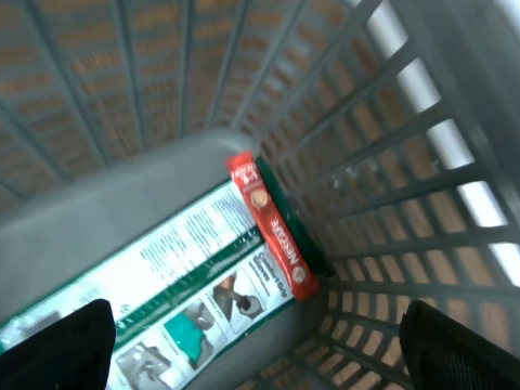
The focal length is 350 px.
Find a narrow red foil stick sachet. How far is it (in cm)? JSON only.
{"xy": [303, 283], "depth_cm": 34.7}
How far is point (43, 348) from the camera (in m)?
0.069
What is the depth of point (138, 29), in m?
0.183
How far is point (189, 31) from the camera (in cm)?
20.5
